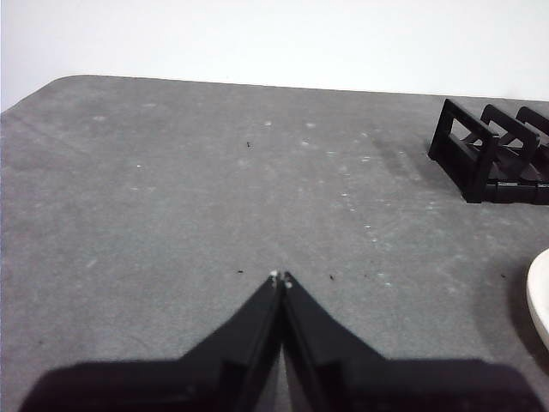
**Question:** How far into the scene is point (x=299, y=363), counting from the camera?
Options: 383mm | 91mm | 186mm | 788mm
**Answer:** 91mm

**Question:** How far into the scene is point (x=374, y=265), counting from the camera?
Options: 323mm | 182mm
**Answer:** 323mm

**Question:** How far into the scene is point (x=406, y=351), counting from the camera?
Options: 254mm | 139mm
**Answer:** 254mm

**Question:** How far into the scene is point (x=298, y=227), counting from the camera?
Options: 142mm | 227mm | 89mm | 361mm
**Answer:** 361mm

**Question:** How far into the scene is point (x=406, y=163), counting from the camera?
Options: 1057mm | 495mm | 232mm
**Answer:** 495mm

**Question:** How far into the scene is point (x=494, y=272), counting from the camera?
Options: 327mm | 175mm
**Answer:** 327mm

**Question:** Not the pixel distance, the real one: how far is point (x=298, y=227) from point (x=374, y=265)?
Options: 124mm | 79mm | 50mm
**Answer:** 79mm

**Question:** Can you tell how far point (x=532, y=174) is from the camera?
Options: 173mm | 109mm | 430mm | 272mm
**Answer:** 430mm

